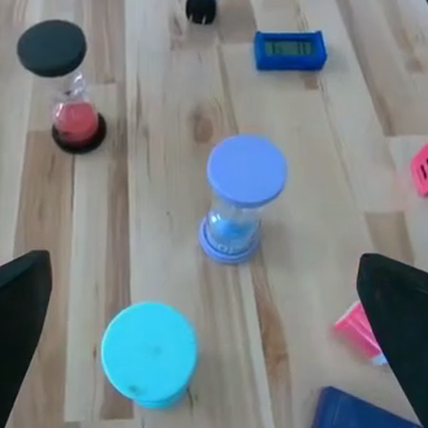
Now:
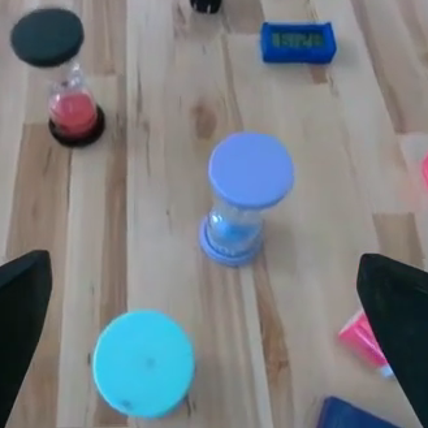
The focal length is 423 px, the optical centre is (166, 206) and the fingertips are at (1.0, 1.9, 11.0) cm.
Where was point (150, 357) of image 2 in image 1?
[156, 345]
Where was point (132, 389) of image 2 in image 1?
[139, 376]
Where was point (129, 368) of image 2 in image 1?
[137, 356]
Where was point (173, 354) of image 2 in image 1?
[178, 343]
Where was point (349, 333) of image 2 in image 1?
[344, 325]
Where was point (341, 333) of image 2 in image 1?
[336, 325]
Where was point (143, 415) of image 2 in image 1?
[149, 402]
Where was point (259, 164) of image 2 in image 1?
[255, 164]
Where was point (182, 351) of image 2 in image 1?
[186, 340]
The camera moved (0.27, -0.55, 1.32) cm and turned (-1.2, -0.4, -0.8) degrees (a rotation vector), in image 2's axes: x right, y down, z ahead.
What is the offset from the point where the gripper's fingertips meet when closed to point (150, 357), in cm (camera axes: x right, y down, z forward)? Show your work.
Match in image 1: (156, 345)
Lens distortion: small
Without the rotation = (156, 345) rotated by (1.2, 0.4, 0.8) degrees = (157, 335)
Disparity in y = 335 - 357 = -22 px
Pixels from centre = 335 - 206 = 129 px
Depth = (focal length × move down - pixels from centre × move ahead) / disparity = (423 × (-0.55) - 129 × 1.32) / (-22) = (-232.65 - 170.28) / (-22) = -402.93 / (-22) = 18.3 cm
Right of the camera = (x - centre x) × depth / focal length = (150 - 166) × 18.3 / 423 = -0.7 cm
Down from the camera = (y - centre y) × depth / focal length = (357 - 206) × 18.3 / 423 = 6.5 cm
From the fingertips = (right, down, depth) - fingertips = (-0.7, 6.5, 18.3) - (1.0, 1.9, 11.0) = (-1.7, 4.6, 7.3) cm
Between the fingers? no
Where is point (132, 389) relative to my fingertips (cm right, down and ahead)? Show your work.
Match in image 1: (139, 376)
Lens distortion: small
Without the rotation = (139, 376) rotated by (1.2, 0.4, 0.8) degrees = (140, 365)
Disparity in y = 365 - 389 = -24 px
Pixels from centre = 365 - 206 = 159 px
Depth = (focal length × move down - pixels from centre × move ahead) / disparity = (423 × (-0.55) - 159 × 1.32) / (-24) = (-232.65 - 209.88) / (-24) = -442.53 / (-24) = 18.4 cm
Right of the camera = (x - centre x) × depth / focal length = (132 - 166) × 18.4 / 423 = -1.5 cm
Down from the camera = (y - centre y) × depth / focal length = (389 - 206) × 18.4 / 423 = 8.0 cm
From the fingertips = (right, down, depth) - fingertips = (-1.5, 8.0, 18.4) - (1.0, 1.9, 11.0) = (-2.5, 6.1, 7.4) cm
Between the fingers? no
